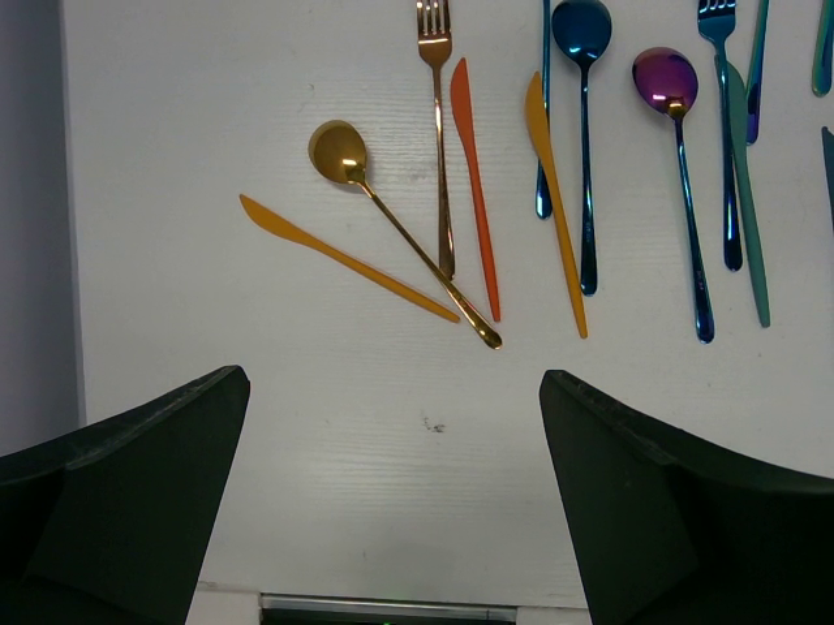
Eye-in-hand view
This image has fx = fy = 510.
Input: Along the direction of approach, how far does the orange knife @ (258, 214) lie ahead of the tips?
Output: 0.221 metres
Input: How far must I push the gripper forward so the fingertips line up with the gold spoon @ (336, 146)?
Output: 0.244 metres
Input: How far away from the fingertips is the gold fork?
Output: 0.302 metres
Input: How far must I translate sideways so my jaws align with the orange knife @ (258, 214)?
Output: left 0.110 metres
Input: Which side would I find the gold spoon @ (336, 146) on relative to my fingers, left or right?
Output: left
